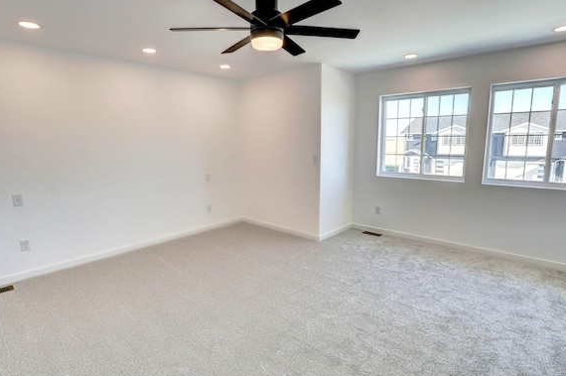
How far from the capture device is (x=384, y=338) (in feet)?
7.25

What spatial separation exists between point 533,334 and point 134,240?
4.27 metres

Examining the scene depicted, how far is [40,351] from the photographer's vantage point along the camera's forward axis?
2.04 meters

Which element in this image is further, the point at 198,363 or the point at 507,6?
the point at 507,6

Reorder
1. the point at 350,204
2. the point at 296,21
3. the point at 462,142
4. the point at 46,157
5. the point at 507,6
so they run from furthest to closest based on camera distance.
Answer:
the point at 350,204 → the point at 462,142 → the point at 46,157 → the point at 507,6 → the point at 296,21

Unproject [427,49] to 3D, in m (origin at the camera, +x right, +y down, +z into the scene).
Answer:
(1.62, -1.56, 3.37)

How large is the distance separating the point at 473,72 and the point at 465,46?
0.52m

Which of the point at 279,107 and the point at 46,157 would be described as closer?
the point at 46,157

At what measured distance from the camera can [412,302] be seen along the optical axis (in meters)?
2.71

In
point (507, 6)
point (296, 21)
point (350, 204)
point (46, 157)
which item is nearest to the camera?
point (296, 21)

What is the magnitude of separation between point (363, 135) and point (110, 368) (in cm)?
415

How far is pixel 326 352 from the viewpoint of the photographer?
6.76 feet

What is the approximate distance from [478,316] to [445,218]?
5.84ft

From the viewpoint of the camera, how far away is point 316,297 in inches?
109

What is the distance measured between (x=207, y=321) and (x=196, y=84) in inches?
134

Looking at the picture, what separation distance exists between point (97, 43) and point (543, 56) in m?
4.68

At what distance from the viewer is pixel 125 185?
3816 mm

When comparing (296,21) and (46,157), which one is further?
(46,157)

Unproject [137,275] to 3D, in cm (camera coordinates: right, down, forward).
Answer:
(-160, 96, 321)

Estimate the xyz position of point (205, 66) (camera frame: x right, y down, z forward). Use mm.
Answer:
(-1076, -1664, 4032)

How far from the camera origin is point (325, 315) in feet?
8.16

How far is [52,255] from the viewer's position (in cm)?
330

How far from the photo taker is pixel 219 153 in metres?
4.90
